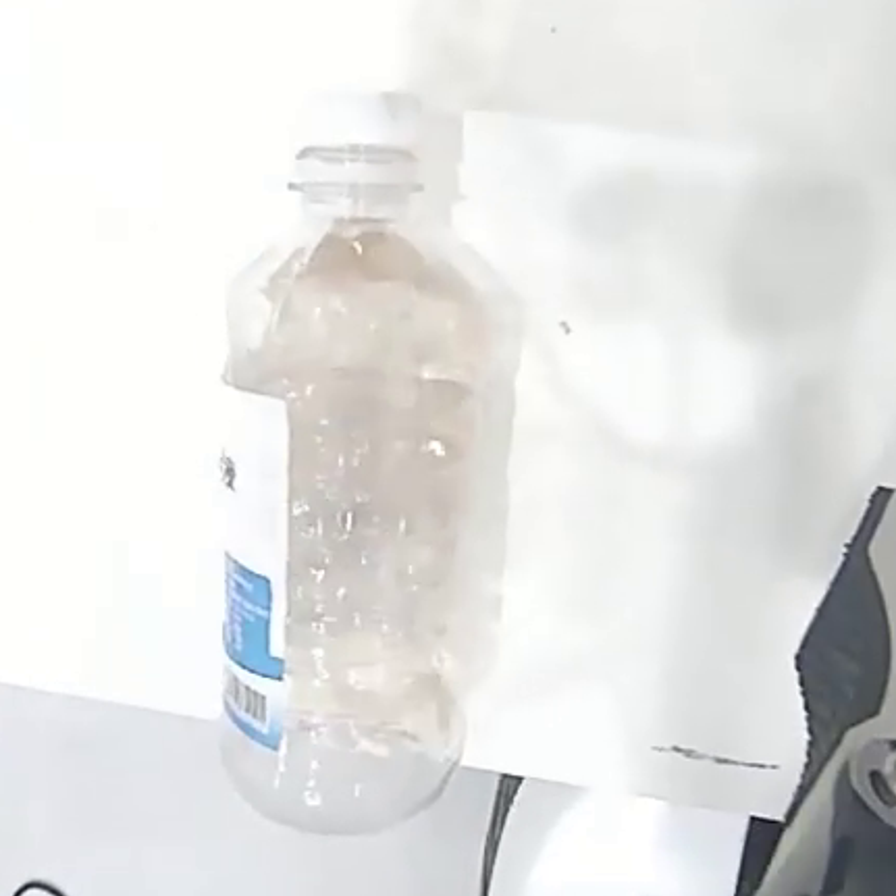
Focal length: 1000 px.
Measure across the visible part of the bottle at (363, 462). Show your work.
Physical span ≈ 18.3 cm
Endpoints: (346, 831), (381, 93)
Apparent span = √((381 - 346)² + (831 - 93)²) = 739 px
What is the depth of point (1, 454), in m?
0.304
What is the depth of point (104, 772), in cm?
104.0
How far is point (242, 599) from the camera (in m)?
0.217
